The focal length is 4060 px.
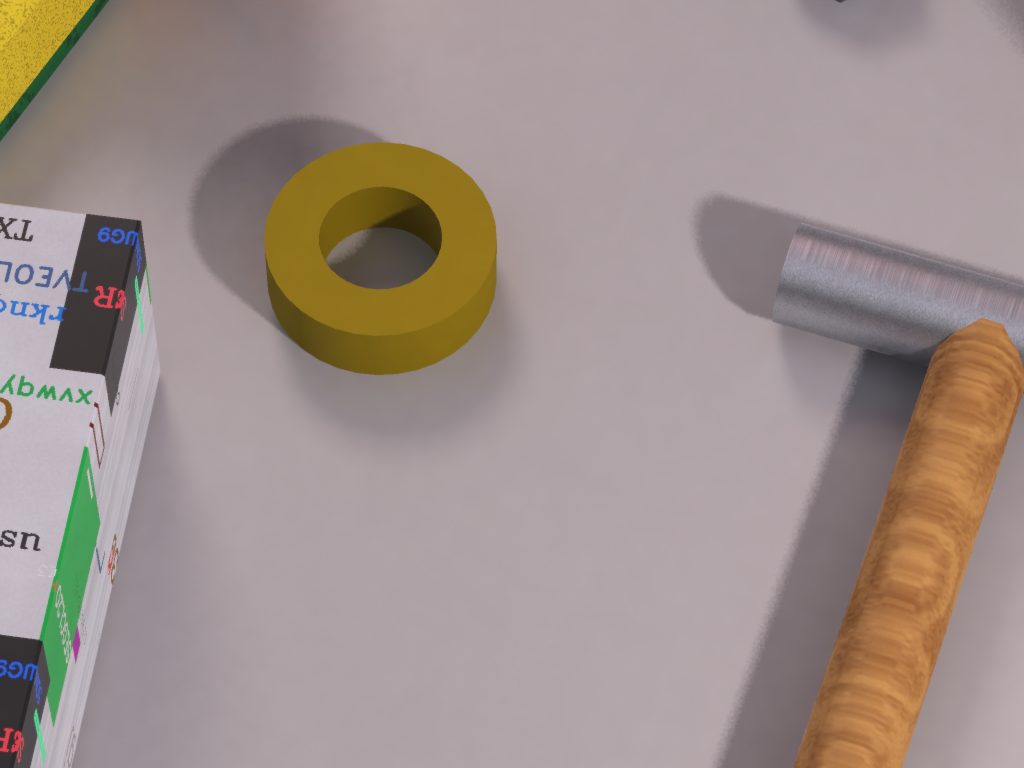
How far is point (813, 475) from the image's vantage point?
1.037 m

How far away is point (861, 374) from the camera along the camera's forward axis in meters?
1.053

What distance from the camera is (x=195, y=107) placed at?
109.7 centimetres

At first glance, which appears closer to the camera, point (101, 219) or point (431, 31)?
point (101, 219)

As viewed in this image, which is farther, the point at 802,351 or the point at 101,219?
the point at 802,351

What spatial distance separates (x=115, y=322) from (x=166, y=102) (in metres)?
0.136

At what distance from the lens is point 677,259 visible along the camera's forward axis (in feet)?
3.516

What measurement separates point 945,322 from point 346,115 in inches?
6.95

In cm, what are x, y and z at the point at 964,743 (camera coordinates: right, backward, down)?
(11.1, -99.7, 8.8)

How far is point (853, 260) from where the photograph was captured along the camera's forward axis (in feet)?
3.412

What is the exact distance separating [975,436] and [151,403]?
211mm

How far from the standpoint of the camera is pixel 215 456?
1.039m

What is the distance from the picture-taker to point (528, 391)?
105.0 cm

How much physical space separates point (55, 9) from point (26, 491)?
0.183 meters

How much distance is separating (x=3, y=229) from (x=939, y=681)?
0.841 ft

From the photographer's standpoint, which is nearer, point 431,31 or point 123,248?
point 123,248

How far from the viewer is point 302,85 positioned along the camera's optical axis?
3.611 ft

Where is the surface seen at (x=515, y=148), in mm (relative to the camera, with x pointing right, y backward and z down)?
(1, -1090, -63)

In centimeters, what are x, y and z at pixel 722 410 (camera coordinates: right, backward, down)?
(5.4, -104.7, 0.7)

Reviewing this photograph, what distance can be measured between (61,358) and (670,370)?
0.171 m

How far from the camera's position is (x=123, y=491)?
3.336 ft
